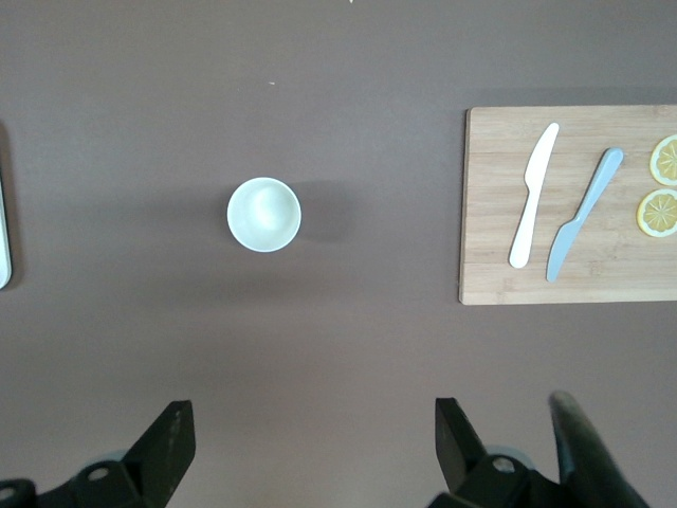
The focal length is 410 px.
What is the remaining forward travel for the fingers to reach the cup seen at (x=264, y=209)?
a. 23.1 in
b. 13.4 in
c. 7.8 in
b

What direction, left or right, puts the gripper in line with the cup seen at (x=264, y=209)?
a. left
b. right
a

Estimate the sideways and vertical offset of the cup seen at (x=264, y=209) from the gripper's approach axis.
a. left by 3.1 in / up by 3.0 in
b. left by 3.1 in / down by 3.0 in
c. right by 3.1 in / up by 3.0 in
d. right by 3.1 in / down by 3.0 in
a

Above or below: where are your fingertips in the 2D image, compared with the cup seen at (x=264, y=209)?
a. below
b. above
a

